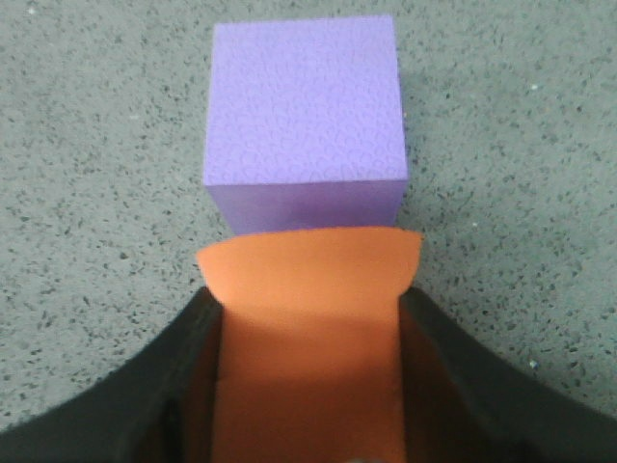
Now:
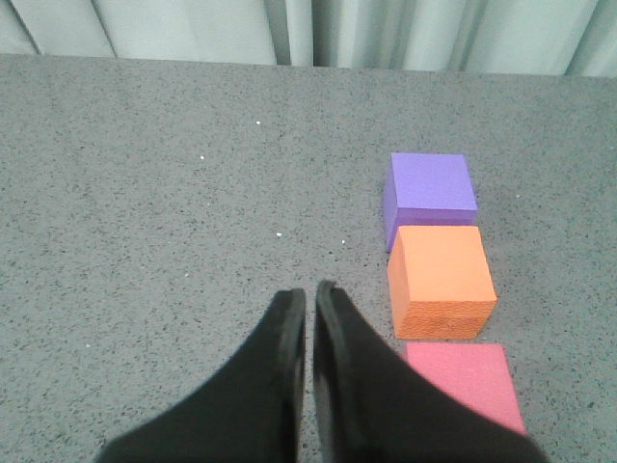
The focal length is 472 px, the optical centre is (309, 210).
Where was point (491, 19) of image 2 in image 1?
out of view
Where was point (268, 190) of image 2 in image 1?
[21, 118]
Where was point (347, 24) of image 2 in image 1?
out of view
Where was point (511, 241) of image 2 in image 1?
[509, 200]
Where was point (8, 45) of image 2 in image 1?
out of view
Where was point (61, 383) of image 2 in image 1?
out of view
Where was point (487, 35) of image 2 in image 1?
out of view
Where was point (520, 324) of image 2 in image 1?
hidden
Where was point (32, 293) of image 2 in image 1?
out of view
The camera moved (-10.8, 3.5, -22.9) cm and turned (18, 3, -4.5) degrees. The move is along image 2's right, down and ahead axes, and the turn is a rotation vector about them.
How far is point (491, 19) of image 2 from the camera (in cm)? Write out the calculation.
Match in image 1: out of view, so can't triangulate
Depth by eye ≈ 55.8 cm
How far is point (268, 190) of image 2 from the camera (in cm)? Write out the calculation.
Match in image 1: (21, 118)
Lens distortion: small
Without the rotation = (21, 118) rotated by (-18, -3, 4.5) degrees = (-6, 243)
Disparity in x = -6 - 268 = -274 px
Pixels from centre = -6 - 309 = -315 px
Depth = (focal length · move right - pixels from centre · move ahead) / disparity = (472 · (-10.8) - (-315) · (-22.9)) / (-274) = (-5097.6 - 7213.5) / (-274) = -12311.1 / (-274) = 44.9 cm
